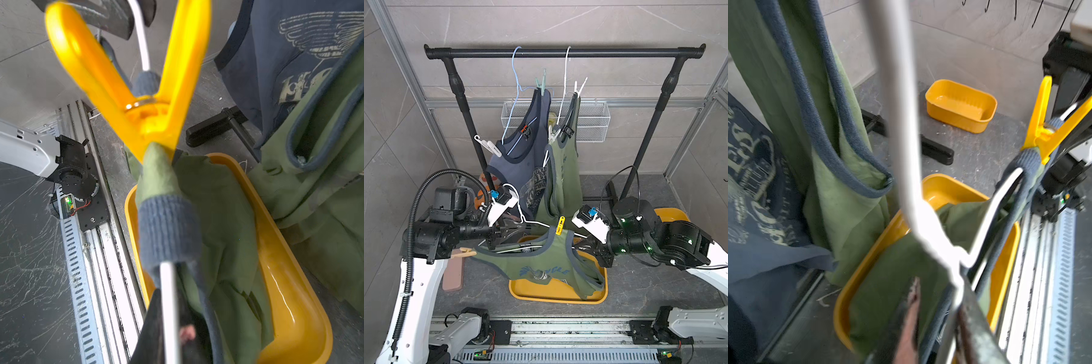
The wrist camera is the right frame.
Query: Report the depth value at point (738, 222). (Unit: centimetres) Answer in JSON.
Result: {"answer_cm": 22.3}
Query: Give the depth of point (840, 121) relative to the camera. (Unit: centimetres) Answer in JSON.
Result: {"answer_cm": 19.4}
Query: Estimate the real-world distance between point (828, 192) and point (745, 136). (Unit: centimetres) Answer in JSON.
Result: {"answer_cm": 20.3}
